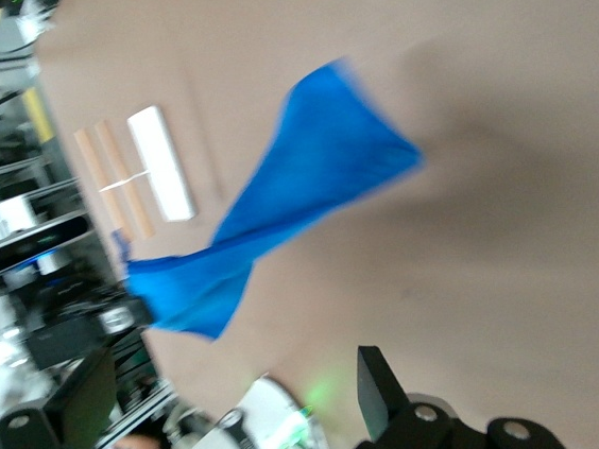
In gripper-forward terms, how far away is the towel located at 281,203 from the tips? ~20.0 centimeters
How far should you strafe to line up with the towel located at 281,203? right by 2.9 centimeters
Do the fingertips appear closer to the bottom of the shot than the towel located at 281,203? yes
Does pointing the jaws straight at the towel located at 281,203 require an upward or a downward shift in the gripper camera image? up
